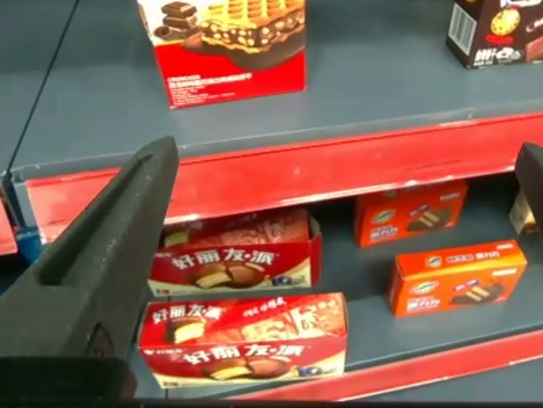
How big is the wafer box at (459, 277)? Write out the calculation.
True size ≈ 17.6 cm
Opposite edges: (391, 287), (524, 269)
Apparent size = √((524 − 391)² + (287 − 269)²) = 134 px
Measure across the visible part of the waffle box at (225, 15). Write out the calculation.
True size ≈ 10.5 cm
Opposite edges: (141, 15), (305, 15)
Apparent size = 305 − 141 = 164 px
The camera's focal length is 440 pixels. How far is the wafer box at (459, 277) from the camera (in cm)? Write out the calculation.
Depth = focal length × true size / apparent size = 440 × 17.6 / 134 = 57.8 cm
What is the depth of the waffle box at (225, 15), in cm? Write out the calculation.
Depth = focal length × true size / apparent size = 440 × 10.5 / 164 = 28.2 cm
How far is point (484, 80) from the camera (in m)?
0.32
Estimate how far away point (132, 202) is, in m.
0.10
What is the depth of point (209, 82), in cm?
30.5
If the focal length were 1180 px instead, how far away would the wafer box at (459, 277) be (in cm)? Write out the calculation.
Depth = focal length × true size / apparent size = 1180 × 17.6 / 134 = 155.0 cm
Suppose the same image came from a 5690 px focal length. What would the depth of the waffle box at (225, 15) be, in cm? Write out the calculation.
Depth = focal length × true size / apparent size = 5690 × 10.5 / 164 = 364.3 cm
